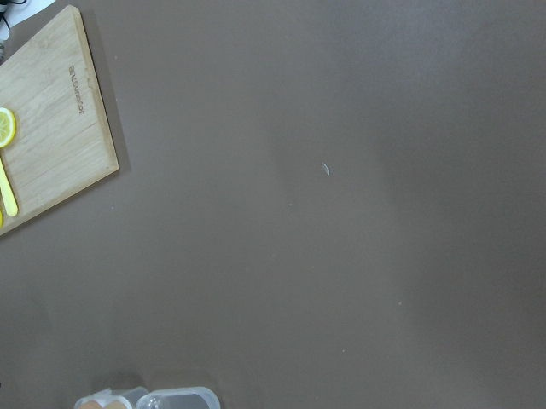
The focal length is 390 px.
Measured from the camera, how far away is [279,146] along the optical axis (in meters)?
0.40

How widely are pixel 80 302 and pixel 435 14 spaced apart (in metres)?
0.54

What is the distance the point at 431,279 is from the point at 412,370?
8.1cm

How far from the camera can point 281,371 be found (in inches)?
15.57

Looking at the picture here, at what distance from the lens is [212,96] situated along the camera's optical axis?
0.44m

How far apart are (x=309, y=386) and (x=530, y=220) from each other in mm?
245

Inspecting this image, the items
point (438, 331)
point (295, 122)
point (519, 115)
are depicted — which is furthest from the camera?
point (295, 122)

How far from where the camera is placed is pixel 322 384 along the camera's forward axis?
37.7 cm

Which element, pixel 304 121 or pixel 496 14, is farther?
pixel 304 121

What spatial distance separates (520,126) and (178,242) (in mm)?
356

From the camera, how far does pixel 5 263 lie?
61.8cm

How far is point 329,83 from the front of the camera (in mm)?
378

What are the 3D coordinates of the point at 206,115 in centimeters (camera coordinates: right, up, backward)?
(-7.6, 9.9, -44.4)

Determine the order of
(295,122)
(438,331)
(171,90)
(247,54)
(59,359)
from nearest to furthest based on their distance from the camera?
(438,331)
(295,122)
(247,54)
(171,90)
(59,359)

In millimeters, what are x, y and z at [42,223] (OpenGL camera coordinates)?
(-339, -30, -577)

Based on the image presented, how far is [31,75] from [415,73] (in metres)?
0.53

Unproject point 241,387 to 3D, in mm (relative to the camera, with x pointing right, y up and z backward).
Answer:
(-35, -195, -417)

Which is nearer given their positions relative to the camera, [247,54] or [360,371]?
[360,371]

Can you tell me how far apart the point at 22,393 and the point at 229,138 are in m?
0.52

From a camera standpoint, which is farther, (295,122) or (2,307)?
(2,307)

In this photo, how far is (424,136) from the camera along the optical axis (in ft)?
1.11

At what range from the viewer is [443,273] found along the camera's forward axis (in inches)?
12.99

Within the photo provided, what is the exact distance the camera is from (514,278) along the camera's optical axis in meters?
0.31
